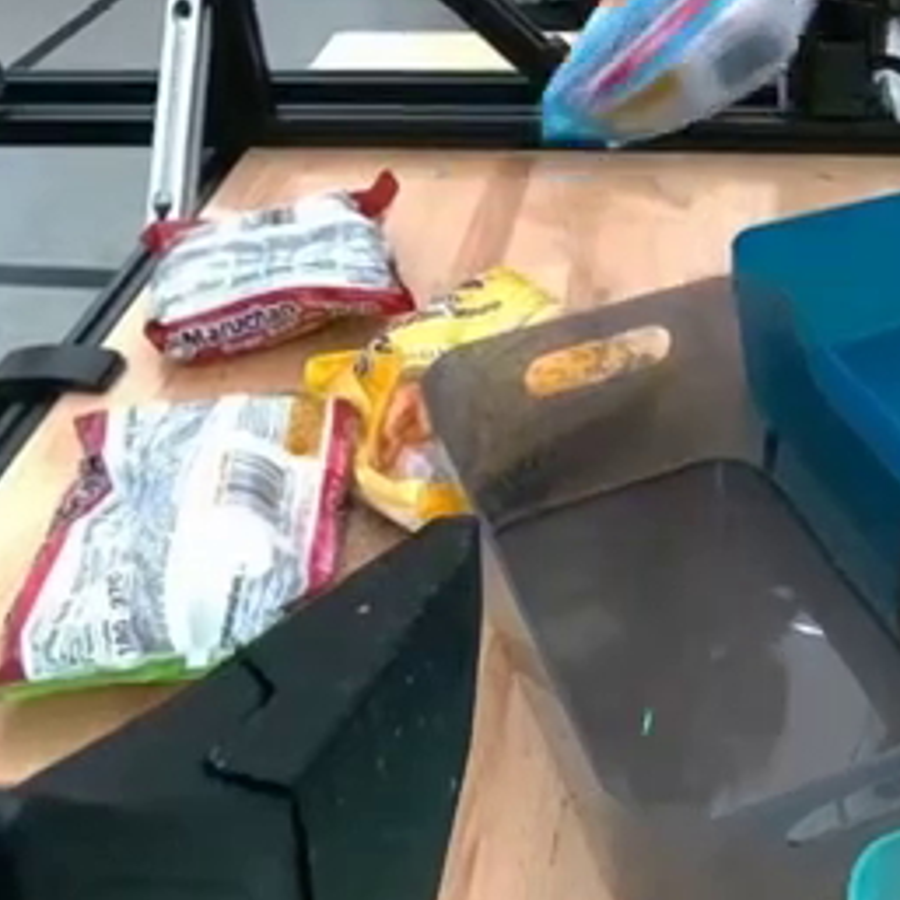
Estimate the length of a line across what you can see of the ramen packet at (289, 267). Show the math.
True span ≈ 10.9 cm
Edges: (152, 298), (388, 246)
Apparent span = sqrt((388 - 152)^2 + (298 - 246)^2) = 242 px
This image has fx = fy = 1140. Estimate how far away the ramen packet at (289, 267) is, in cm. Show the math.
Depth = focal length * true span / apparent span = 1140 * 10.9 / 242 = 51.3 cm
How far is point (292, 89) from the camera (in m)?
0.720
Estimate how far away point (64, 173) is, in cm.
247.9
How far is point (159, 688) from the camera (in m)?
0.375
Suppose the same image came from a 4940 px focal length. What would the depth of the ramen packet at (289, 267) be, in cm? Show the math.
Depth = focal length * true span / apparent span = 4940 * 10.9 / 242 = 222.5 cm
